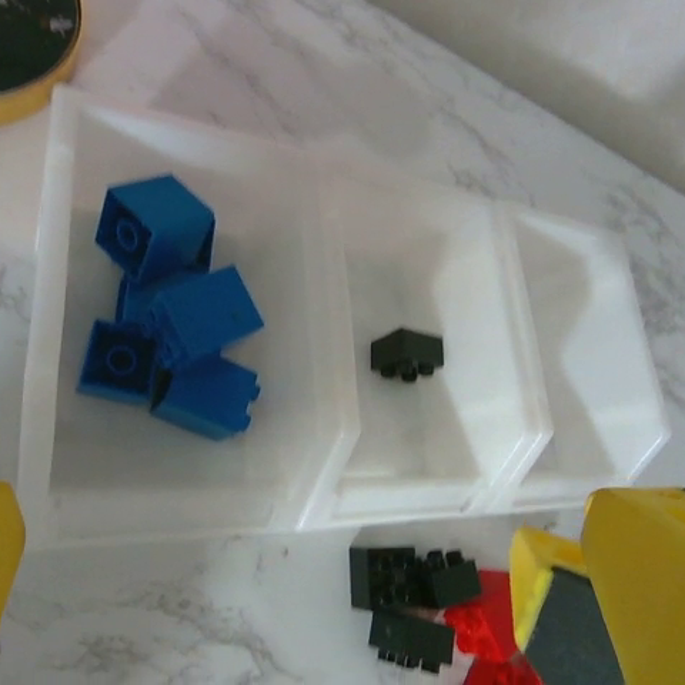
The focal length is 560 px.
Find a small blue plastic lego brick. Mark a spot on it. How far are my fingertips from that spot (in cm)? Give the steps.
Where the fingertips would meet: at (301, 514), depth ≈ 9.5 cm
Small blue plastic lego brick: at (157, 229), depth ≈ 23.7 cm
Forward = object depth - fingertip depth = 23.7 - 9.5 = 14.2 cm
Right of the fingertips ≈ -6.0 cm
Down from the fingertips ≈ -7.7 cm
Straight-line distance = √(forward² + right² + down²) = √(14.2² + (-6.0)² + (-7.7)²) = 17.2 cm
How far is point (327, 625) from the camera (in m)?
0.290
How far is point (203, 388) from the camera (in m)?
0.263
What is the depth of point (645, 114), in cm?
55.6
